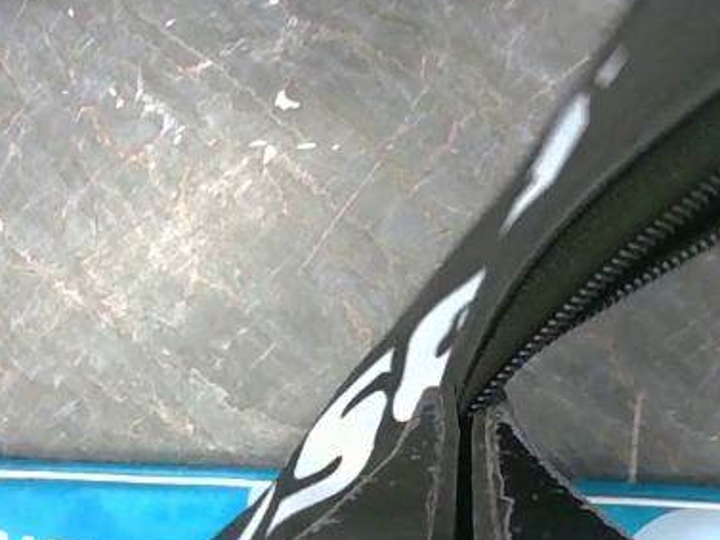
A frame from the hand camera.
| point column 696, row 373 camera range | 36 cm |
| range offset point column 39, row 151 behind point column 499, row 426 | 29 cm |
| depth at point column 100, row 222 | 40 cm |
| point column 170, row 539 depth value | 37 cm |
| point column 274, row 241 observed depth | 39 cm |
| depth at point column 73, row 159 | 40 cm |
